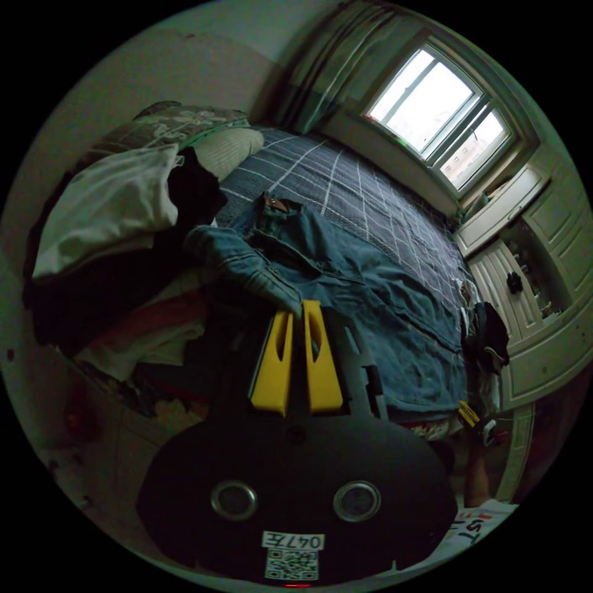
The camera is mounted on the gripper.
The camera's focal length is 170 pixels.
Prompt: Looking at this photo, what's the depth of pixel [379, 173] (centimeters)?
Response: 138.5

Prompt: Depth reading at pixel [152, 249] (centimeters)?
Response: 14.4

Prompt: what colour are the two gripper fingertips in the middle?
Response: they're yellow.

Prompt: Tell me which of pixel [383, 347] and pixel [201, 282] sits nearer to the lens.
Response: pixel [201, 282]

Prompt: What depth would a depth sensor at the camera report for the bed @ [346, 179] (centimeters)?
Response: 84.9

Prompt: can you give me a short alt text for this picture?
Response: a fisheye view from a gripper facing clothes on a bed in a dim bedroom with a bright window.

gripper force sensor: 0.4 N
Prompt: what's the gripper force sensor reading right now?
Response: 0.4 N

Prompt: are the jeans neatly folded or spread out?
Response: spread out

